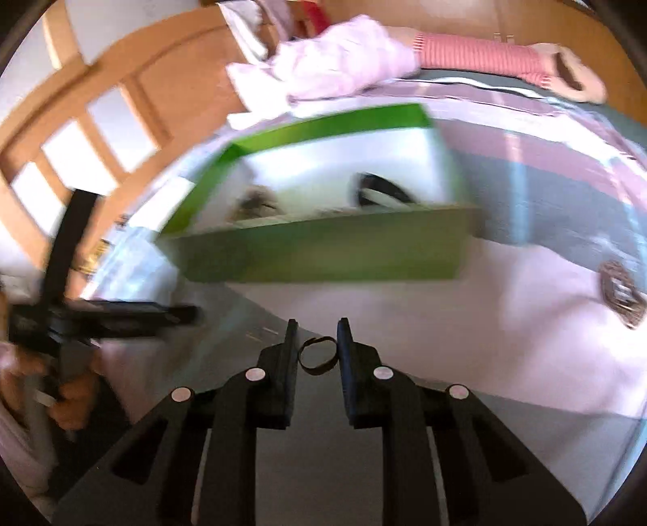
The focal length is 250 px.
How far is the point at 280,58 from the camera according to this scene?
0.56 m

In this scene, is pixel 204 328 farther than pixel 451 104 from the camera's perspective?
No

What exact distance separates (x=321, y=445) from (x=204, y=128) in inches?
29.82

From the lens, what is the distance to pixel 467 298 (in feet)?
0.52

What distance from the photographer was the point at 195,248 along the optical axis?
8.02 inches

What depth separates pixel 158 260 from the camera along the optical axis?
0.32m

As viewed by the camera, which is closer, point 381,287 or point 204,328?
point 381,287

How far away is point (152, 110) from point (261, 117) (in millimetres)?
299

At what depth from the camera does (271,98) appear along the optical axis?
0.52m

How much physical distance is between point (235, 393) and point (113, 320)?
4.58 inches

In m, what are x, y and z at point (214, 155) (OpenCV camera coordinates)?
(-0.231, -0.236, 0.474)

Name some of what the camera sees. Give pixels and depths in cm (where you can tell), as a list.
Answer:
- bed [505, 323]: 13.7 cm
- green box [323, 259]: 18.4 cm
- thin dark ring [317, 356]

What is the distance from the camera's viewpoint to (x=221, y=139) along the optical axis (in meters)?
0.52

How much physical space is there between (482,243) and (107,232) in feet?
2.32

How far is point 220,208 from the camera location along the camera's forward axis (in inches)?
12.20

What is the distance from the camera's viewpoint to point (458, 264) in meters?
0.16

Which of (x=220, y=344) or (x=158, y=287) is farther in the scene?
(x=158, y=287)

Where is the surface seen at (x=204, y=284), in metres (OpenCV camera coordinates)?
(-0.128, 0.023, 0.255)
